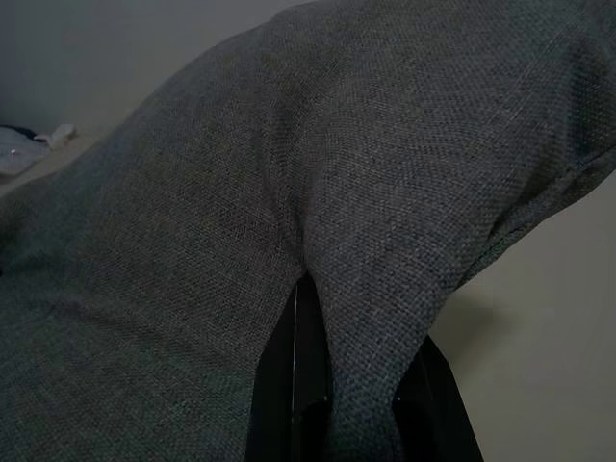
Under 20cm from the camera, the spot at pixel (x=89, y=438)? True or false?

true

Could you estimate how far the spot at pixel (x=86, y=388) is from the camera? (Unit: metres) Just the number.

0.105

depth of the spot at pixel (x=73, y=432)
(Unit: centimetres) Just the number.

9.7

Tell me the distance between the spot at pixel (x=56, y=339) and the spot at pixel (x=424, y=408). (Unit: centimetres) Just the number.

11.3

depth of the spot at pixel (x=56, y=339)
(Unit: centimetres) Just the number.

11.9

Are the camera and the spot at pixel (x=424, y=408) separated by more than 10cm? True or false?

false

